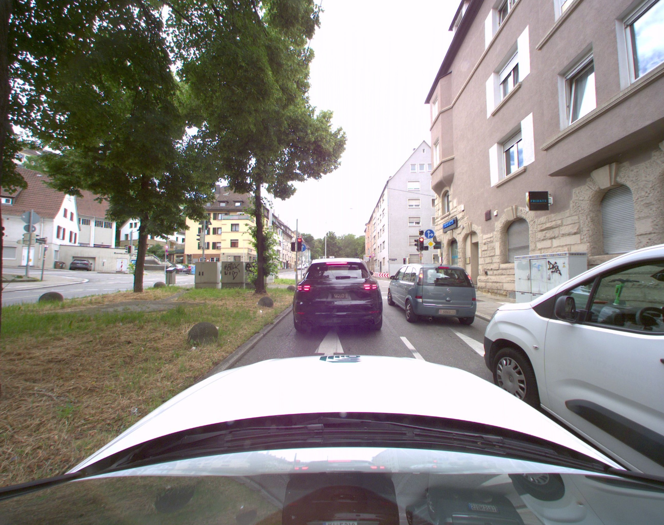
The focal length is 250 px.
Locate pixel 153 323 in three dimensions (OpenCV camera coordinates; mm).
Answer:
(-3601, 1202, 4873)

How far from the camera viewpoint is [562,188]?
25.1 ft

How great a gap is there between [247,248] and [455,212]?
1577 inches

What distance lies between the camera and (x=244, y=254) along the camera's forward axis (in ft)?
148

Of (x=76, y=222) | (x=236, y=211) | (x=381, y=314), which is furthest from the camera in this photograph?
(x=236, y=211)

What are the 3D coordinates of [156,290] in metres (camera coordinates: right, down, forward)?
(-7.82, 1.26, 10.77)

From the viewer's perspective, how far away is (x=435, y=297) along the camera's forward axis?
6.20m

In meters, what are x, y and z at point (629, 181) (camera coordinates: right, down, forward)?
(6.89, -1.85, 5.86)

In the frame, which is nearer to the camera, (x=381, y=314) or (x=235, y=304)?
(x=381, y=314)

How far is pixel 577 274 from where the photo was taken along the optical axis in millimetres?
2118

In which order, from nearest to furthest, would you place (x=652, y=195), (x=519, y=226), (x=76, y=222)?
(x=652, y=195) → (x=519, y=226) → (x=76, y=222)

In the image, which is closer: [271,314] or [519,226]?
[271,314]

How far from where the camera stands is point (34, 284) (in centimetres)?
1458

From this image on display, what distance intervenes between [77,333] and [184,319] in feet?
5.29

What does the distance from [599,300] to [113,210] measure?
40.9 ft

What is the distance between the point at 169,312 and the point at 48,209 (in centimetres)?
4239

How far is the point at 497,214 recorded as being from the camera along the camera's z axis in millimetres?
10851

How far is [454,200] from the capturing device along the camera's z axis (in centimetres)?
1500

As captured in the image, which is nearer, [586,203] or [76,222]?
[586,203]

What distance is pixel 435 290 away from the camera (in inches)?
245

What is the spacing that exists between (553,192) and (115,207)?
14.7 meters

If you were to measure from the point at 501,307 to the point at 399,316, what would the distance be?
181 inches

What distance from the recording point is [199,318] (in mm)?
5646
